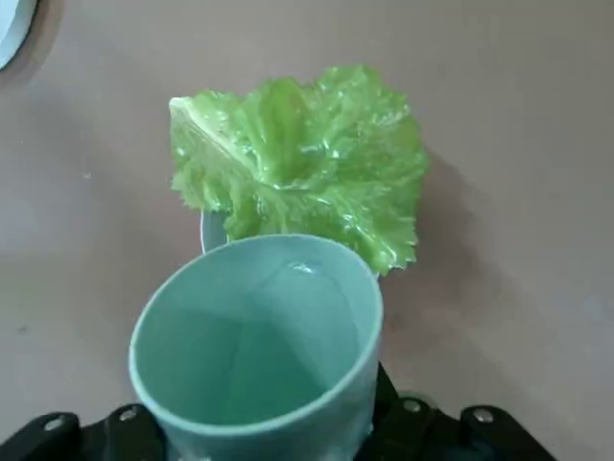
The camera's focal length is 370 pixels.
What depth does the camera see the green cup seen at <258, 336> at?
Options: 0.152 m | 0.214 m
0.152 m
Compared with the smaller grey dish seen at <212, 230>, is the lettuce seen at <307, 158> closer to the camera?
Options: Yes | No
Yes
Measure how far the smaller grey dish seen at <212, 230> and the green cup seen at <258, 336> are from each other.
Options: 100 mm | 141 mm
100 mm
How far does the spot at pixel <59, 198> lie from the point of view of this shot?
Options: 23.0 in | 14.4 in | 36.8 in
14.4 in
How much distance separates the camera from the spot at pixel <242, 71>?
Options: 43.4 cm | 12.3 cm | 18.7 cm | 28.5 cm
28.5 cm
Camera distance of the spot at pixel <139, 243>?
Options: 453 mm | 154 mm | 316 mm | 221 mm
316 mm
